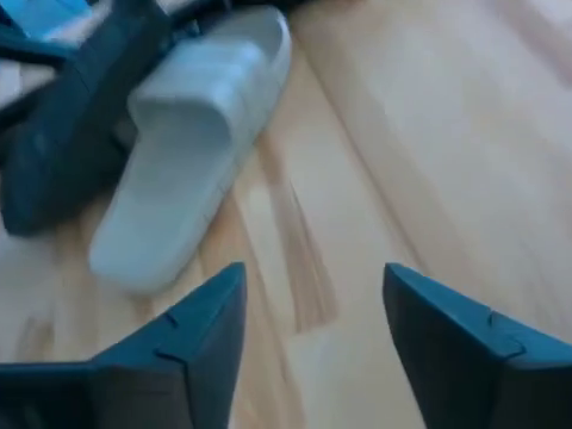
Input: What distance separates pixel (206, 156) from the camera?
[A] 92.3 cm
[B] 53.1 cm
[C] 30.5 cm
Output: C
Input: What depth would a depth sensor at the camera report for pixel (131, 339)?
[A] 22.3 cm
[B] 12.2 cm
[C] 40.7 cm
[D] 6.6 cm
Output: D
Input: How far away does pixel (445, 274) sit from the point where this was shot?
[A] 24.0 cm
[B] 41.0 cm
Output: A
Input: Find the distance between pixel (125, 318) and the camera.
[A] 21.5 cm
[B] 30.7 cm
Output: B
Input: depth of pixel (201, 66)
[A] 10.4 cm
[B] 29.8 cm
[C] 17.7 cm
Output: B
Input: camera to pixel (180, 173) distance pls
[A] 30.8 cm
[B] 56.5 cm
Output: A
